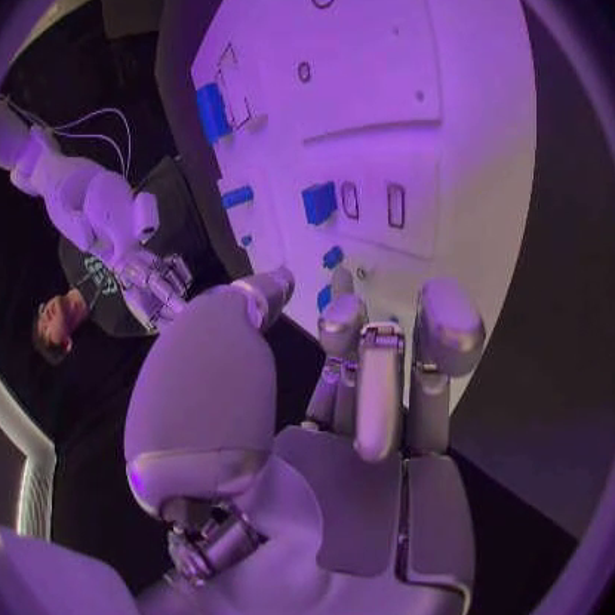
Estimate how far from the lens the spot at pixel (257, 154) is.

20 cm.

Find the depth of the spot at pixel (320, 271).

22 cm.

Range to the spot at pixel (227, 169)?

26 cm.

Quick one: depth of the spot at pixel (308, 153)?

15 cm.

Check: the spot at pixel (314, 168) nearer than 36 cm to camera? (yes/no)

Yes.

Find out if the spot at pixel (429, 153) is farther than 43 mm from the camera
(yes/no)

Yes.

